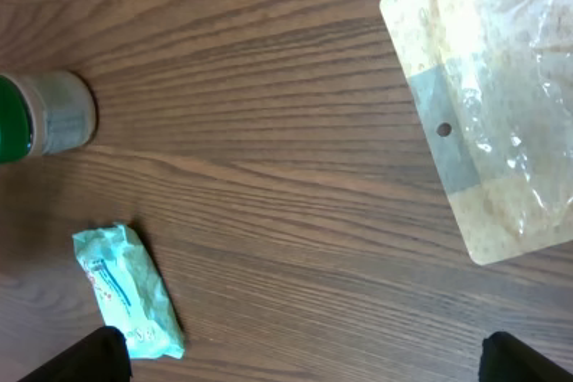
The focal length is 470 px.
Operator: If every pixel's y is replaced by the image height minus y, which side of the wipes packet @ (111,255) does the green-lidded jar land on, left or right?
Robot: Left.
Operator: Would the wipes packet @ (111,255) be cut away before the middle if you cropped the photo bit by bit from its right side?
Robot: No.
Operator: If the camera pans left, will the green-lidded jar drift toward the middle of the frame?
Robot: Yes.
